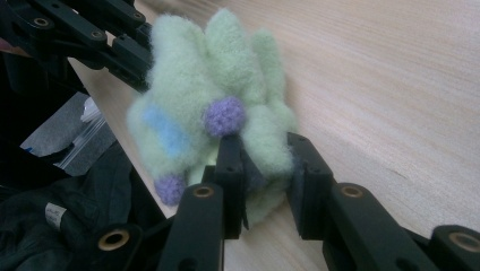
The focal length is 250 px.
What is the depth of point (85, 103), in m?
1.34
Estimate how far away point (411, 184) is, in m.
0.10
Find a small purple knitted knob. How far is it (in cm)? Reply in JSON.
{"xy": [224, 119], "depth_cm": 8.4}
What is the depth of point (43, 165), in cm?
42.9
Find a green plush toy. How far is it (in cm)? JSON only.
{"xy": [212, 98], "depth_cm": 8.6}
